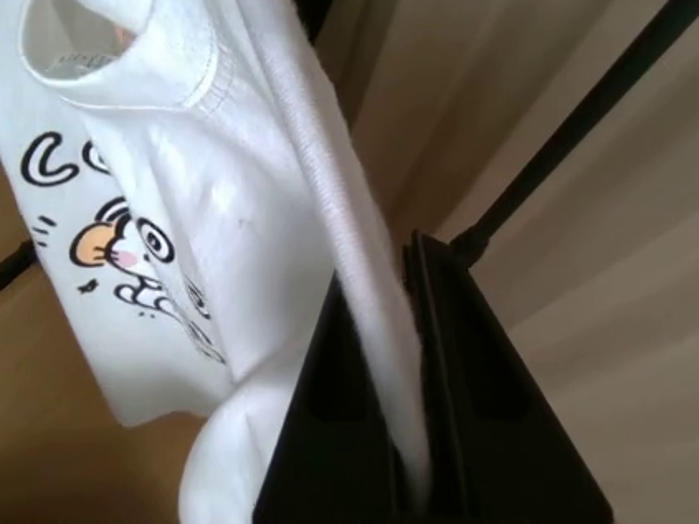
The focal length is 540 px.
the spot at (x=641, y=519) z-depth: 56 inches.
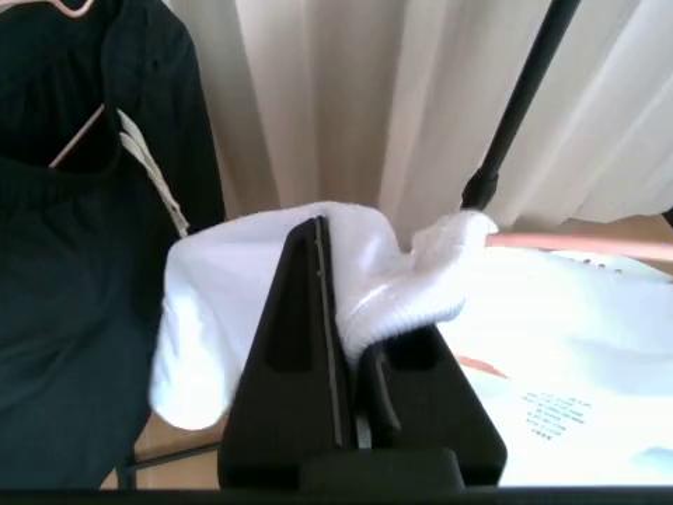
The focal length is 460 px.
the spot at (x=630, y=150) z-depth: 43 inches.
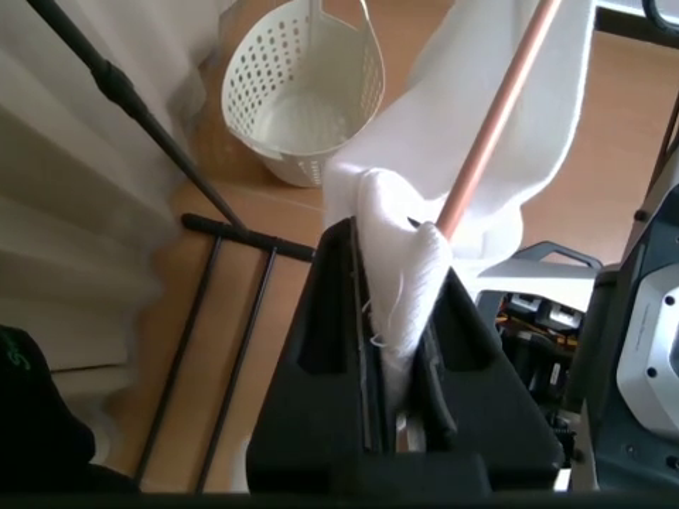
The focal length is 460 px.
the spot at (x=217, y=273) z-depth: 52 inches.
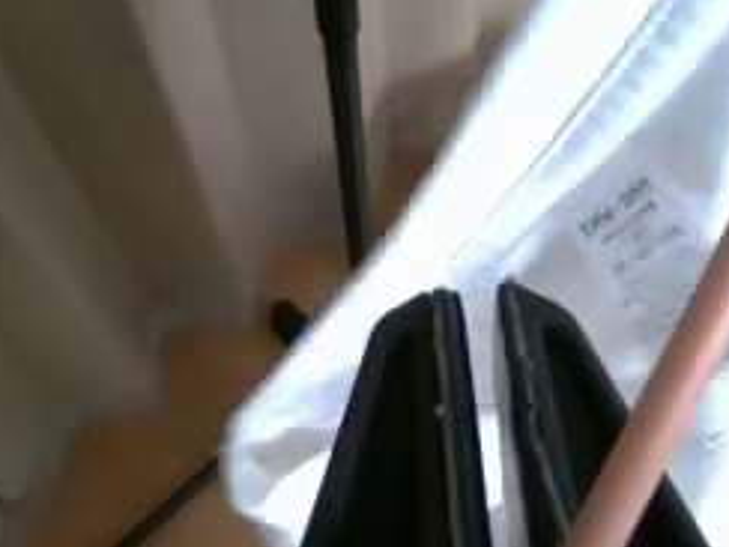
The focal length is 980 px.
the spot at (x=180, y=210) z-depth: 42 inches.
